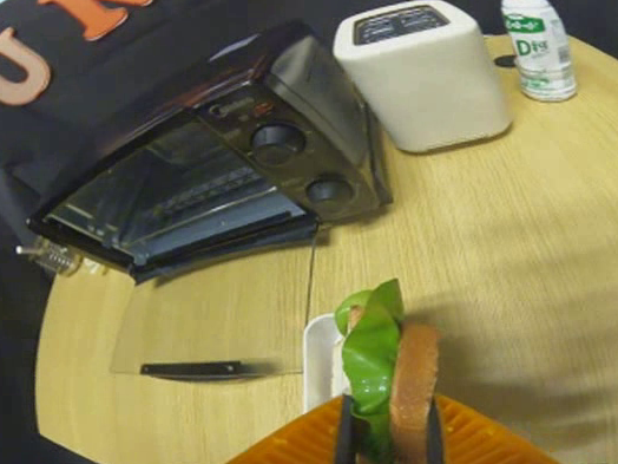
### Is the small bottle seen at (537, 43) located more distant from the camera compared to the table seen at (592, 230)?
yes

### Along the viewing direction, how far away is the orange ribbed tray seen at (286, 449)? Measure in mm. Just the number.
97

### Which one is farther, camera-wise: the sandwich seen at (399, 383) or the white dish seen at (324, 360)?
white dish

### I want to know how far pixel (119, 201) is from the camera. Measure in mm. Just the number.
476

